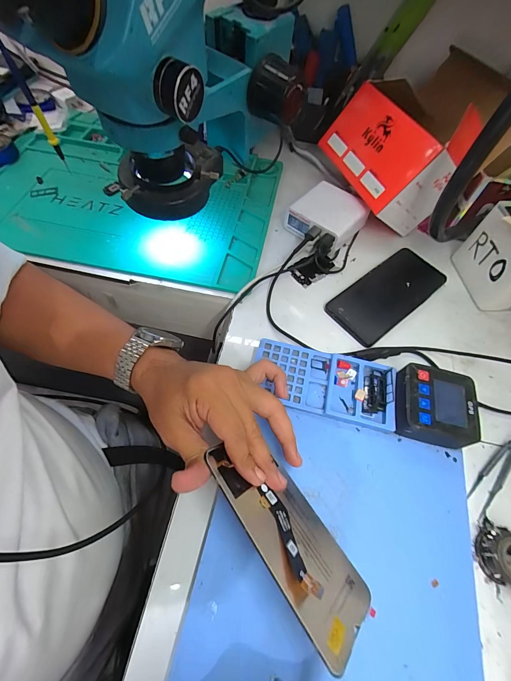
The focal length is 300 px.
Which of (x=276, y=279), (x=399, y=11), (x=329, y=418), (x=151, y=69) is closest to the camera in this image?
(x=151, y=69)

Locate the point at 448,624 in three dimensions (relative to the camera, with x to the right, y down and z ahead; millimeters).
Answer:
(149, 219, 234)

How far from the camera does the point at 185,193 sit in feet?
1.024

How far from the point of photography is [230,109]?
29.7 cm

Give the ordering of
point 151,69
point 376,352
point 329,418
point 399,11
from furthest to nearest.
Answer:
point 399,11, point 376,352, point 329,418, point 151,69

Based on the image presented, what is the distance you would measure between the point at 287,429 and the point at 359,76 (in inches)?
21.34

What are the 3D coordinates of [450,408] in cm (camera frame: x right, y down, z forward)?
(18.7, 6.5, 29.1)

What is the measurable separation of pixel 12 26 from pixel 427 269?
459mm

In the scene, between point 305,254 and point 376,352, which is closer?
point 376,352

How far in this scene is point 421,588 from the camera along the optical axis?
244 millimetres

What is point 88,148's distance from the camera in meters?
0.508

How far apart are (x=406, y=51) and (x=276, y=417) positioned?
61.2 cm

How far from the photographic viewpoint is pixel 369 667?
0.716ft

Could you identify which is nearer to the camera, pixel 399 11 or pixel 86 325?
pixel 86 325

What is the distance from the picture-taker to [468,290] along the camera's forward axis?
0.413m

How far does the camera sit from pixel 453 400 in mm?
296

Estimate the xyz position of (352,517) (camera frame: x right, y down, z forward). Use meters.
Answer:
(0.085, 0.155, 0.265)

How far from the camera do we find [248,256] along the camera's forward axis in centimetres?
40.7

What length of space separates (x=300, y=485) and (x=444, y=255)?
38.6 centimetres

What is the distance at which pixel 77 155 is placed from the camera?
1.635ft

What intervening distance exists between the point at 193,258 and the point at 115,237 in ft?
0.376

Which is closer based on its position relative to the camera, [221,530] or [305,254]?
[221,530]

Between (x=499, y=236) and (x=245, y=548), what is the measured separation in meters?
0.443
